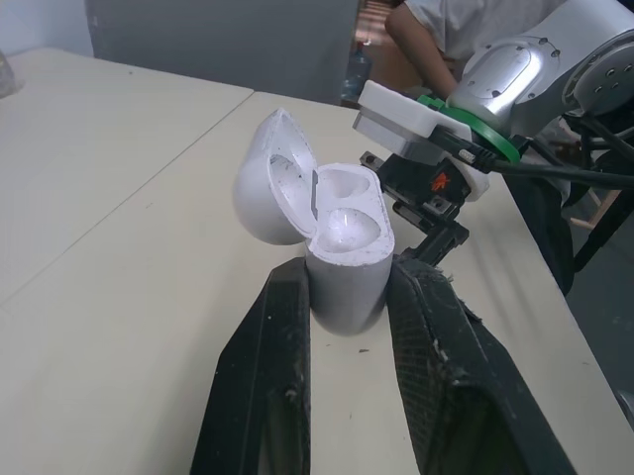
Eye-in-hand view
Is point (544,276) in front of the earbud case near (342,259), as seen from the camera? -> no
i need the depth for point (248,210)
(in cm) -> 8.4 centimetres
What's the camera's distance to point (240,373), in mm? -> 63 millimetres
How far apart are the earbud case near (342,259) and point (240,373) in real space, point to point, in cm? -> 3.2 centimetres
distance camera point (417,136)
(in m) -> 0.203 metres
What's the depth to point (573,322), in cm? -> 30.5 centimetres
